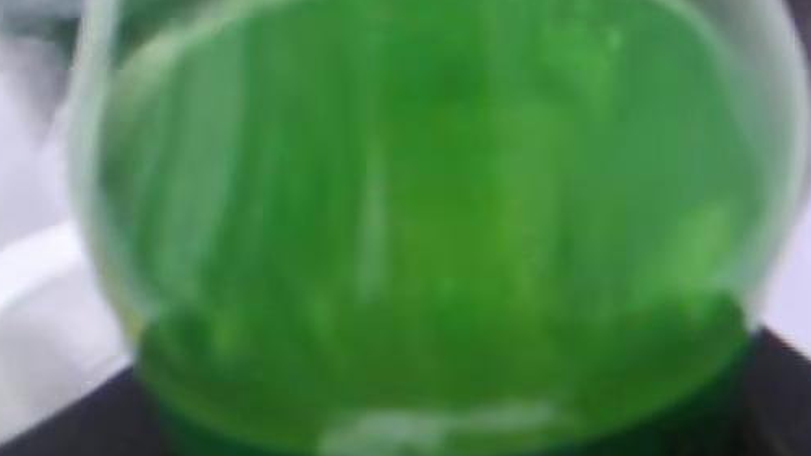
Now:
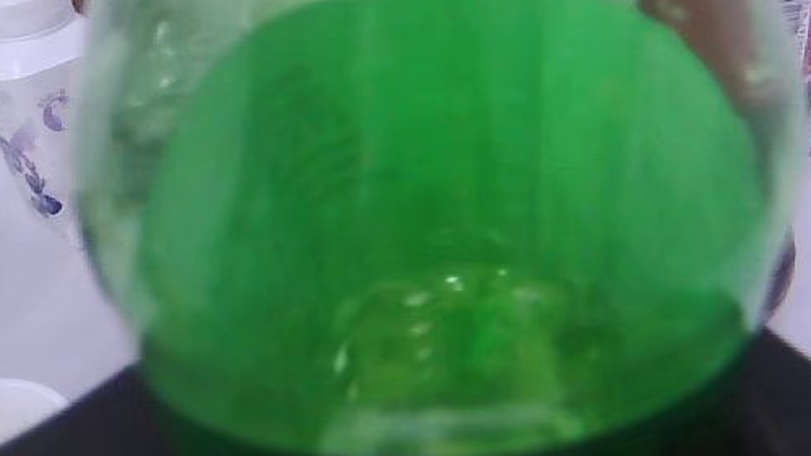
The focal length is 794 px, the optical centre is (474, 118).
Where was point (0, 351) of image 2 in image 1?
out of view
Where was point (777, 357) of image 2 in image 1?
on the gripper
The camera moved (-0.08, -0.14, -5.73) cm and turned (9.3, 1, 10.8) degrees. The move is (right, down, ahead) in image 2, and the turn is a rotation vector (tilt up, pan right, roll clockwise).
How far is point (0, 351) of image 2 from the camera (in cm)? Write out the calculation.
Match in image 1: out of view, so can't triangulate
Estimated depth ≈ 37.0 cm
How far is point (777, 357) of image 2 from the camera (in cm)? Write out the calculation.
Match in image 1: it moves with the camera, so can't triangulate
Estimated depth ≈ 8.2 cm
